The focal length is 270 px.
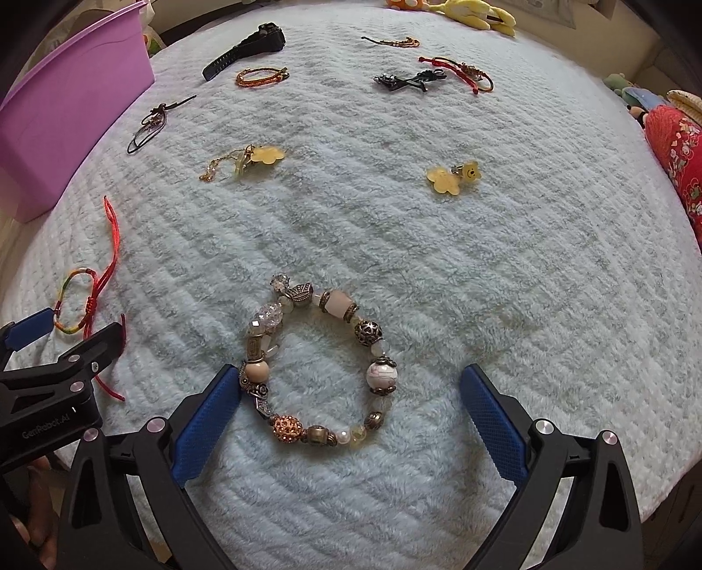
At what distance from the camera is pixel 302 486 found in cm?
8.6

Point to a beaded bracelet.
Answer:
[320, 362]

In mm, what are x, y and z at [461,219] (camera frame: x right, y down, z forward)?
(56, -41, 128)

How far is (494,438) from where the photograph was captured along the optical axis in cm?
7.3

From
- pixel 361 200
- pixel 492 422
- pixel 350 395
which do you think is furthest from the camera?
pixel 361 200

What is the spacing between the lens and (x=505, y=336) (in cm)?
10.5

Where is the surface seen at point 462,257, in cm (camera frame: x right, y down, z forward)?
(5.2, -2.0, 11.9)

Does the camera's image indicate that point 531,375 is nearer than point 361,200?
Yes

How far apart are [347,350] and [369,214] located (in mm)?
65

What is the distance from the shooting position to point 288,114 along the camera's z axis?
0.525 feet

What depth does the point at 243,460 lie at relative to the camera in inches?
3.48

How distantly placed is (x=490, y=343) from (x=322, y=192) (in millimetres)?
108

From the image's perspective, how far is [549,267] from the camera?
0.117 meters

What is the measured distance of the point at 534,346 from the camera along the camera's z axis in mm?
103

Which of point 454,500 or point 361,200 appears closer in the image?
point 454,500

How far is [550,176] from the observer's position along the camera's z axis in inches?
5.66

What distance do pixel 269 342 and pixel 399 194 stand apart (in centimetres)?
9.5

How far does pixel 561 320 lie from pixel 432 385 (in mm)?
79
